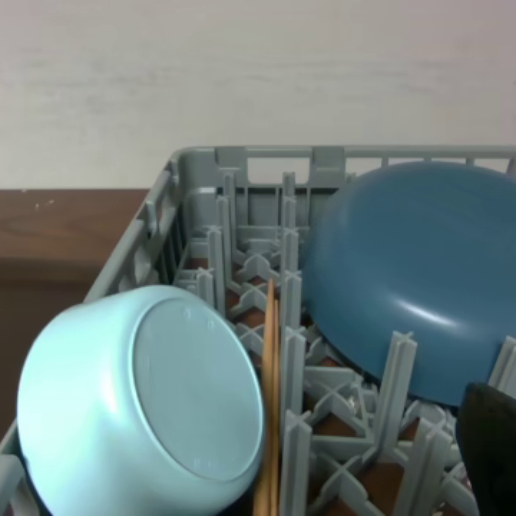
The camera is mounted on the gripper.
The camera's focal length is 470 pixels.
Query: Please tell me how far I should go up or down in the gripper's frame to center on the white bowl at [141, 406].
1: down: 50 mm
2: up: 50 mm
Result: 1: down: 50 mm
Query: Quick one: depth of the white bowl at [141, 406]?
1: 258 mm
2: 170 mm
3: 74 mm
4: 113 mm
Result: 2: 170 mm
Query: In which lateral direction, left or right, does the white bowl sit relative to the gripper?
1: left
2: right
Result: 1: left
